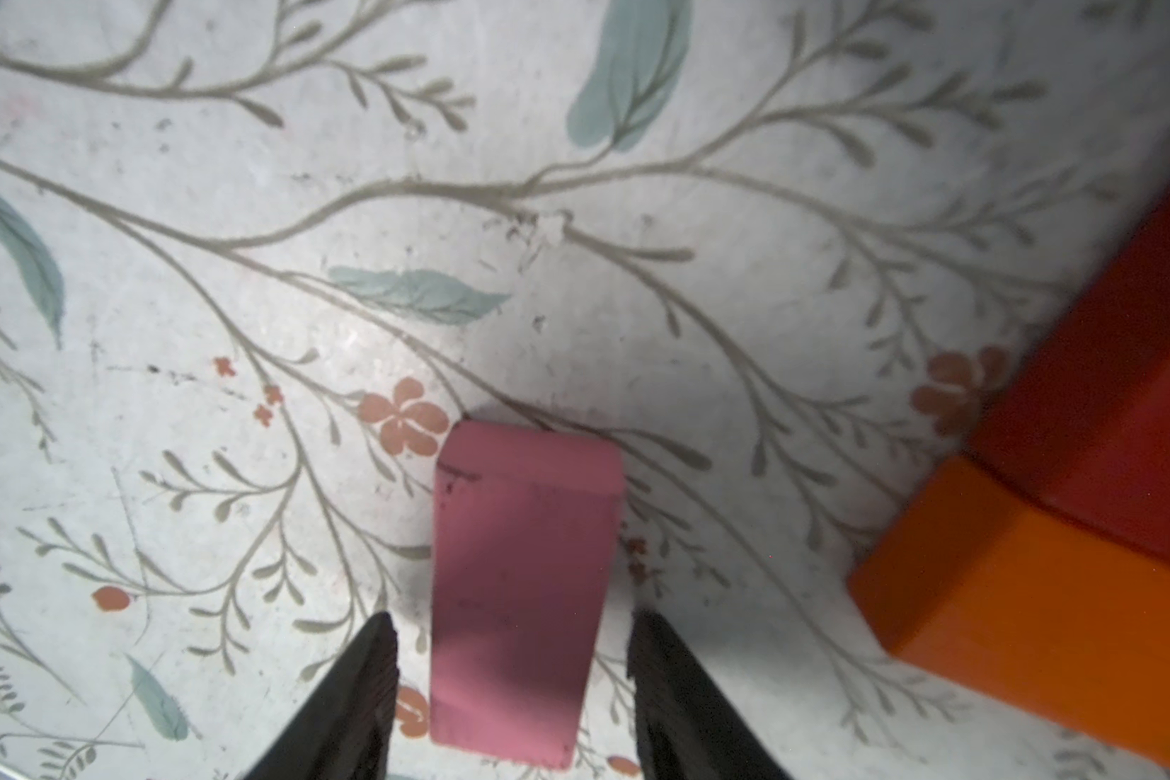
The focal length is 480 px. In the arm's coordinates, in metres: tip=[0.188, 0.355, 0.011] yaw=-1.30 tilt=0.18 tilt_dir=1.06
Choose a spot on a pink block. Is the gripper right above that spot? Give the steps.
Pink block: pixel (526, 540)
Where the gripper would land: (523, 639)
Error right in the picture ~ 0.003 m
Error up in the picture ~ 0.031 m
Picture right, in the arm's axes = (cos(yaw), sin(yaw)) = (cos(-1.30), sin(-1.30)) = (0.267, -0.964)
Picture up, in the arm's axes = (-sin(yaw), cos(yaw)) = (0.964, 0.267)
Move = error right * picture right + error up * picture up = 0.003 * (0.267, -0.964) + 0.031 * (0.964, 0.267) = (0.031, 0.005) m
New position = tip + move = (0.188, 0.355) + (0.031, 0.005) = (0.219, 0.360) m
Distance to move = sqrt(0.031**2 + 0.005**2) = 0.031 m
Lined up (within 0.02 m)? 0.031 >= 0.02, so no
